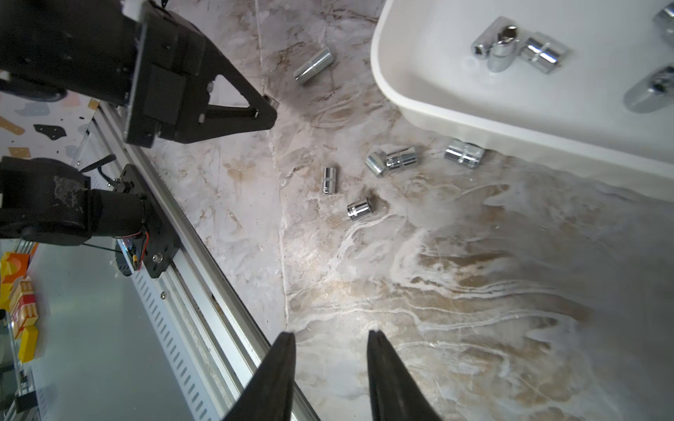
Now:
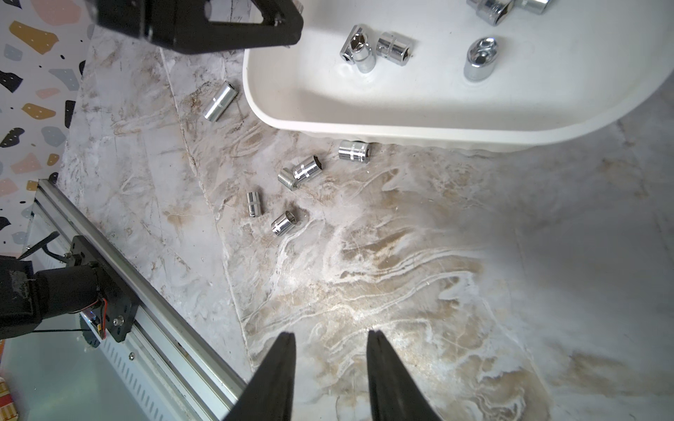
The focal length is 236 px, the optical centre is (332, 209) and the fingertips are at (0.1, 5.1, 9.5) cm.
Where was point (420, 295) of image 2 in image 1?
[503, 326]
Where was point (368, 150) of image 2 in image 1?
[482, 156]
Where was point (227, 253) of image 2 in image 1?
[285, 223]
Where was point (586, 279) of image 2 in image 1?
out of view
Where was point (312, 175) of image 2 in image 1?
[405, 167]
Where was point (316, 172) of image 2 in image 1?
[410, 165]
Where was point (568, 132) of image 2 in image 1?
out of view
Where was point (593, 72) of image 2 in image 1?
out of view
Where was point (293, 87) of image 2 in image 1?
[405, 68]
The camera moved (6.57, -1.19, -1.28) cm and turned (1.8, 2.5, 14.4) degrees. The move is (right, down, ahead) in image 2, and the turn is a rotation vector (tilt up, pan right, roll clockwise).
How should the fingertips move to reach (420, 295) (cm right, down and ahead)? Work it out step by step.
Same point in image 1: (503, 326)
Lens distortion: small
Without the rotation = (503, 326) rotated by (-1.8, -2.5, -14.4) degrees = (514, 287)
Shift in x = 514 - 420 = 94 px
Pixels from centre = 514 - 332 = 182 px
Depth = (focal length × move right - pixels from centre × move ahead) / shift = (236 × 6.57 - 182 × (-1.28)) / 94 = (1550.52 - (-232.96)) / 94 = 1783.48 / 94 = 19.0 cm
Right of the camera ≈ 7.1 cm
Down from the camera ≈ 6.5 cm
Offset = (right, down, depth) - fingertips = (7.1, 6.5, 19.0) - (0.1, 5.1, 9.5) = (7.0, 1.4, 9.5) cm
Between the fingers? no
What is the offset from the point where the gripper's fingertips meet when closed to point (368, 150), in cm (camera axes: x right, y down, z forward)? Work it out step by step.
Same point in image 1: (482, 156)
Lens distortion: small
Without the rotation = (482, 156) rotated by (-1.8, -2.5, -14.4) degrees = (451, 132)
Shift in x = 451 - 368 = 83 px
Pixels from centre = 451 - 332 = 119 px
Depth = (focal length × move right - pixels from centre × move ahead) / shift = (236 × 6.57 - 119 × (-1.28)) / 83 = (1550.52 - (-152.32)) / 83 = 1702.84 / 83 = 20.5 cm
Right of the camera ≈ 3.1 cm
Down from the camera ≈ -4.8 cm
Offset = (right, down, depth) - fingertips = (3.1, -4.8, 20.5) - (0.1, 5.1, 9.5) = (3.0, -9.9, 11.0) cm
Between the fingers? no
